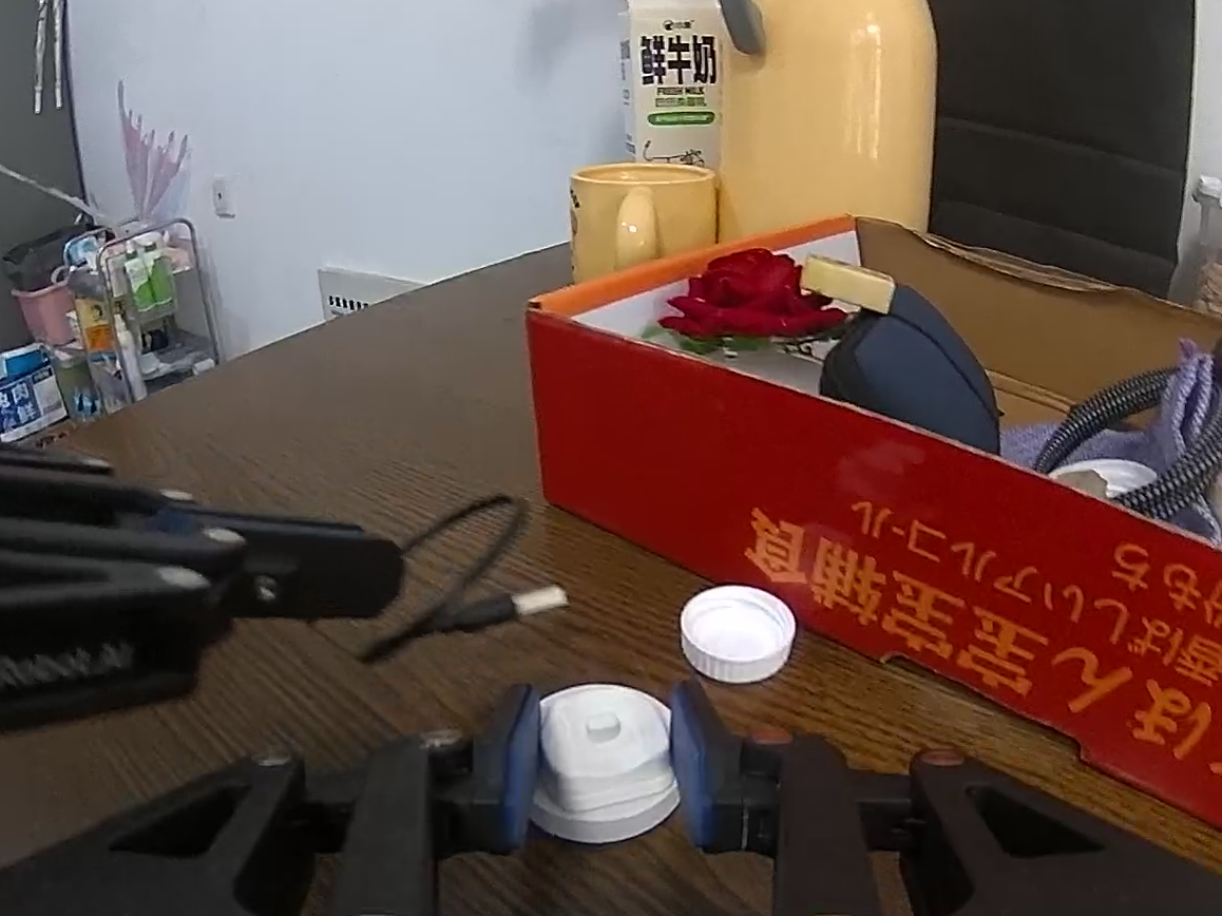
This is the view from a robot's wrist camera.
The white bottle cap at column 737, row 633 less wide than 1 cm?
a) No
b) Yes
a
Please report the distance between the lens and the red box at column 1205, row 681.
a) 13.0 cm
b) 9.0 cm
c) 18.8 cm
a
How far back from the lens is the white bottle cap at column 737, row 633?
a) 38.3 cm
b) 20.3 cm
b
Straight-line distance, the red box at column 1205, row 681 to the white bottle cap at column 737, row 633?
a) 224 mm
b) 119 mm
b
